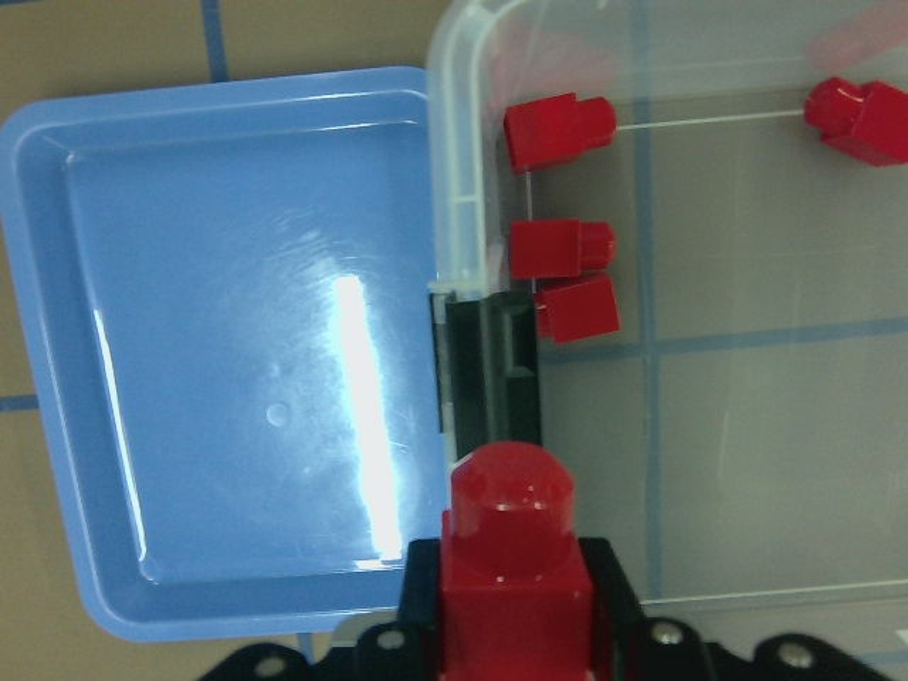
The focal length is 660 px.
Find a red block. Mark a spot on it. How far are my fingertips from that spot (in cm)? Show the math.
Where the fingertips would meet: at (508, 579), depth ≈ 16.0 cm
Red block: at (549, 131), depth ≈ 34.9 cm
Ahead = object depth - fingertip depth = 34.9 - 16.0 = 18.9 cm
Right of the fingertips ≈ 3.6 cm
Down from the fingertips ≈ -17.0 cm
Straight-line distance = sqrt(ahead^2 + right^2 + down^2) = sqrt(18.9^2 + 3.6^2 + (-17.0)^2) = 25.7 cm
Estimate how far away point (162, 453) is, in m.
0.424
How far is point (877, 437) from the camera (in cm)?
42.0
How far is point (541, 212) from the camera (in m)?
0.390
